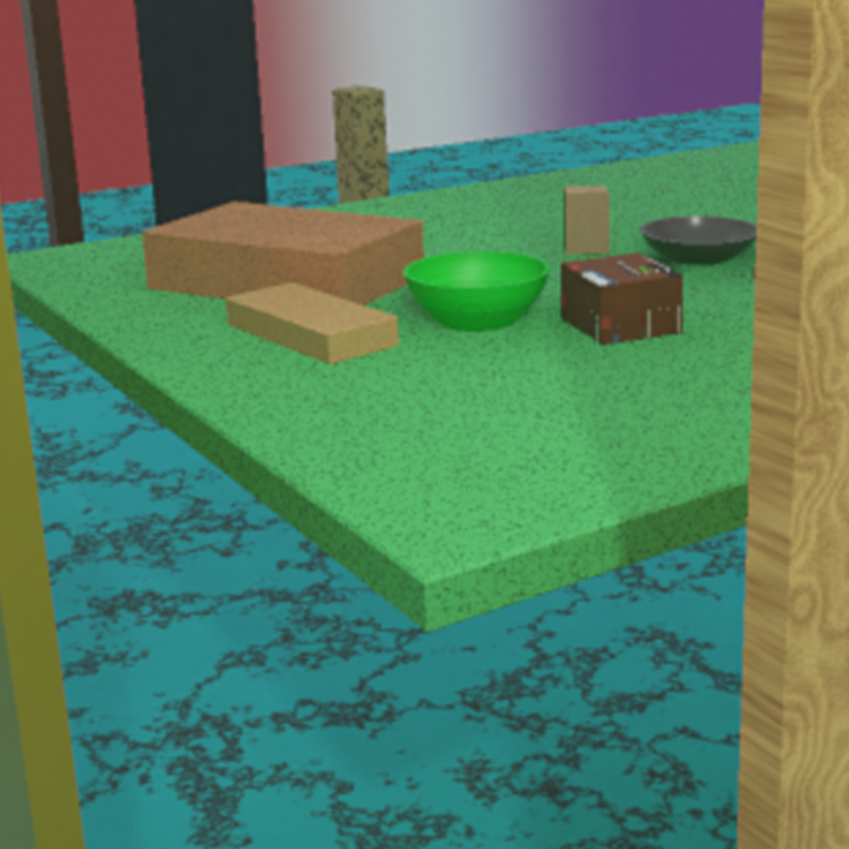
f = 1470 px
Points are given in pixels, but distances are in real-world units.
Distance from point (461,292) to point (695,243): 260 mm
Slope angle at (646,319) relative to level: 90°
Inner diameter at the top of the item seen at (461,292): 105 mm
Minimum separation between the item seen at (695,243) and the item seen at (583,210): 29 mm
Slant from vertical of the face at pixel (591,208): 0°
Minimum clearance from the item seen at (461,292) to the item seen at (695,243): 151 mm
